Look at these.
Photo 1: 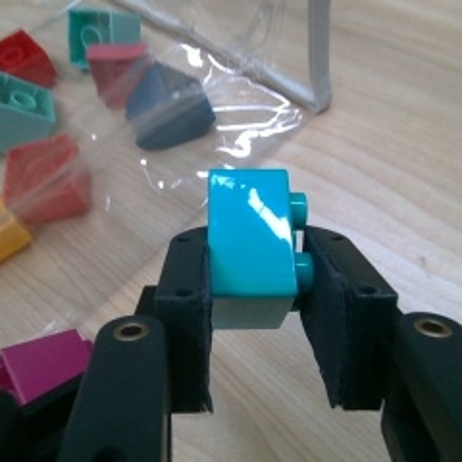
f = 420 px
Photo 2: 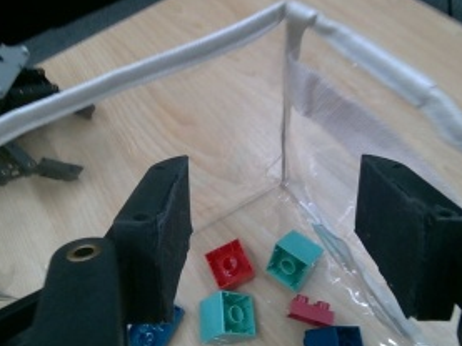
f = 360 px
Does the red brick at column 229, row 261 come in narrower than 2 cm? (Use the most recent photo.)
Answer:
No
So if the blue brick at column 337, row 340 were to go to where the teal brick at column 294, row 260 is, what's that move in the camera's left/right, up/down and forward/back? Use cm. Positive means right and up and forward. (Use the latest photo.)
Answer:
[-2, 4, 4]
